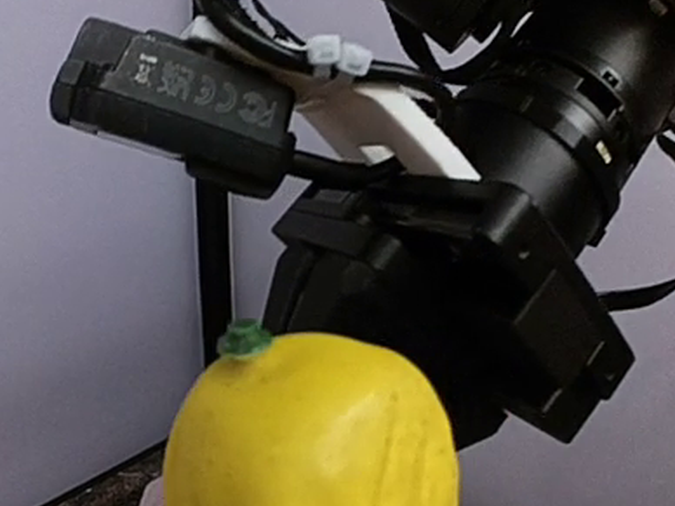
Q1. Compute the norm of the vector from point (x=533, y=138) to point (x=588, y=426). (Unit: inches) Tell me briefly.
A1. Going straight from point (x=533, y=138) to point (x=588, y=426) covers 19.3 inches.

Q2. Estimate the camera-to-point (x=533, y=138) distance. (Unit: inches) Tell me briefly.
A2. The distance from the camera to point (x=533, y=138) is 5.9 inches.

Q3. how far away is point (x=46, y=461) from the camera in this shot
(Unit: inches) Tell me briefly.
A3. From the lens, point (x=46, y=461) is about 23.1 inches away.

